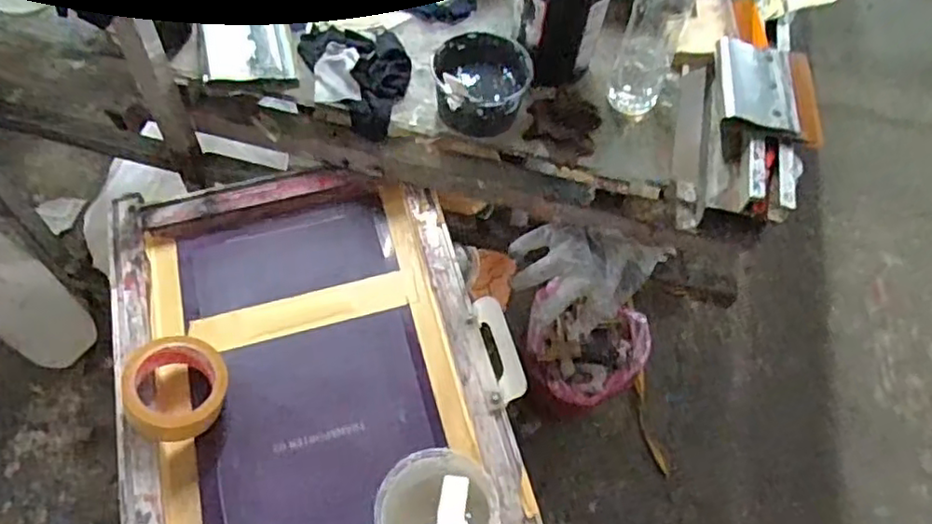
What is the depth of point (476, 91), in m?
0.714
